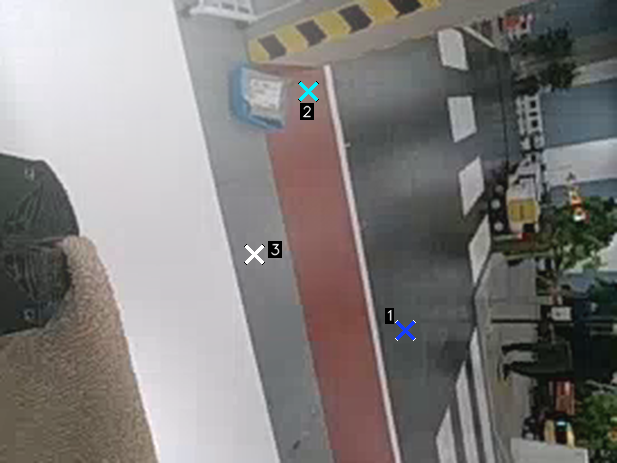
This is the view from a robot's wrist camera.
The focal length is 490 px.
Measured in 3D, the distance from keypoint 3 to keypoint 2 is 1.1 m.
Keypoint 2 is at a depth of 2.7 m.
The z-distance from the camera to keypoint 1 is 3.9 m.
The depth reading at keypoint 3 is 2.1 m.
